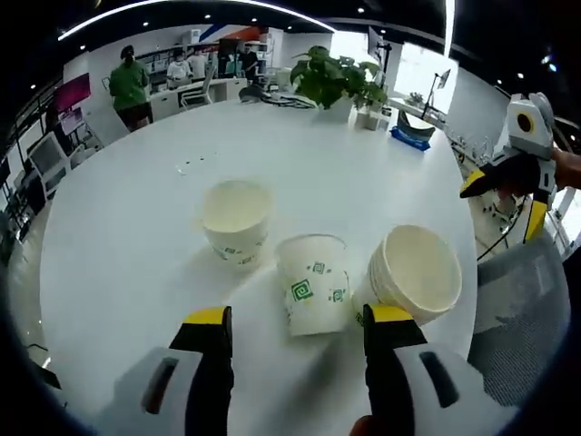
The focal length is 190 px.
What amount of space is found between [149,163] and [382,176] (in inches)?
22.39

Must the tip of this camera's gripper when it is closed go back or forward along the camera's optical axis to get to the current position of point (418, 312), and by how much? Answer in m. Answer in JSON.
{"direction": "back", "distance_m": 0.034}

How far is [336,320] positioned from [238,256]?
0.107m

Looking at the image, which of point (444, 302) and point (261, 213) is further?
point (261, 213)

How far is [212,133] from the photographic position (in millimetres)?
492

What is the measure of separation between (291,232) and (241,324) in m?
0.137

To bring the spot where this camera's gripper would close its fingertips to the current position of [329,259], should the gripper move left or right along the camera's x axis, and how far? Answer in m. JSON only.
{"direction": "right", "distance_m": 0.031}

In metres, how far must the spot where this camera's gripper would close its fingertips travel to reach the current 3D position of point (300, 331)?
0.038

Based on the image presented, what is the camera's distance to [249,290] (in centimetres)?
19.4

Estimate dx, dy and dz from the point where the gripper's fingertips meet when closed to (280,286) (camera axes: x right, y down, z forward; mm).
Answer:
(-14, 25, 77)

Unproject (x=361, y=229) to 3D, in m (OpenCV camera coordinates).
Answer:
(0.099, 0.017, 0.275)

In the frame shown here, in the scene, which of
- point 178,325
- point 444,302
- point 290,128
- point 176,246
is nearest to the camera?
point 444,302

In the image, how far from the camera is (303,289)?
14.5 cm

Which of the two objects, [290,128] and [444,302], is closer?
[444,302]

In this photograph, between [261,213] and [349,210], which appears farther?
[349,210]

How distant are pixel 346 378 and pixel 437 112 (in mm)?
3329

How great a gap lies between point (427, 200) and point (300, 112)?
61.4 centimetres

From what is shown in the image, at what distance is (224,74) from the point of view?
9.412ft

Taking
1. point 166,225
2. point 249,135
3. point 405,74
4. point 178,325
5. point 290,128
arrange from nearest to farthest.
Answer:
point 178,325 < point 166,225 < point 249,135 < point 290,128 < point 405,74

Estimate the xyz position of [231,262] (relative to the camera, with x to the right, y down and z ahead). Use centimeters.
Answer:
(-6.6, 4.6, 18.7)

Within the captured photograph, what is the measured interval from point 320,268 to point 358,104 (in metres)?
0.767

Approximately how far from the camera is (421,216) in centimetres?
31.3

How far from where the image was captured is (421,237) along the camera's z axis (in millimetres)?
135

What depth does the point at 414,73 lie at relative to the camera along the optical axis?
3.125 metres

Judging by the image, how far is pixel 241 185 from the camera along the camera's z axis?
187mm

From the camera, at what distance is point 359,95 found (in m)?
0.610

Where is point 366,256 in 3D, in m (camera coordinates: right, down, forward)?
(0.094, 0.052, 0.240)
